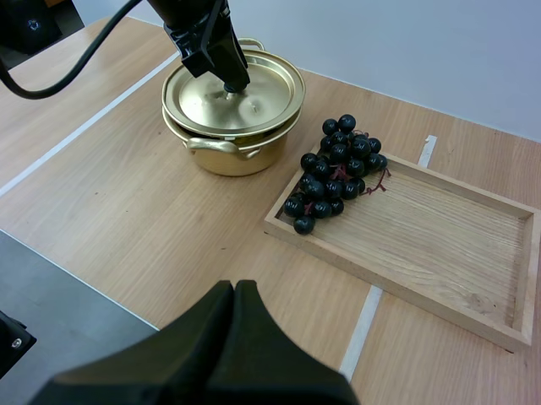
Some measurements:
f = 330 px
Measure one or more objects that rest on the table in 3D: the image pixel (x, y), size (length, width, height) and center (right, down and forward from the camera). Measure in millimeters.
- gold metal pot: [226, 158], [136, 44, 92], [-33, -49, 368] mm

